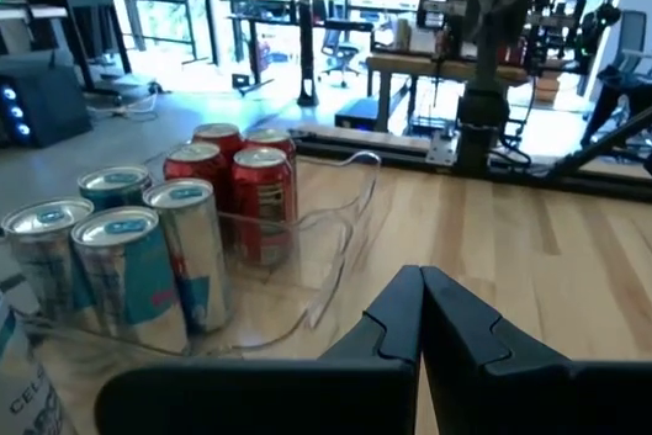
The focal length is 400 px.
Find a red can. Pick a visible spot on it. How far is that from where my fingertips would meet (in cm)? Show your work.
Where the fingertips would meet: at (420, 287), depth ≈ 11.0 cm
Red can: at (263, 184), depth ≈ 42.3 cm
Ahead = object depth − fingertip depth = 42.3 − 11.0 = 31.3 cm
Right of the fingertips ≈ -13.8 cm
Down from the fingertips ≈ -5.4 cm
Straight-line distance = √(ahead² + right² + down²) = √(31.3² + (-13.8)² + (-5.4)²) = 34.6 cm
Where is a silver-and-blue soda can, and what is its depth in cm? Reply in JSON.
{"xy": [112, 186], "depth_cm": 33.0}
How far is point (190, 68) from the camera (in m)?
4.384
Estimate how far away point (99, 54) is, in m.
3.632
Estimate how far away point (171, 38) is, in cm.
424.9
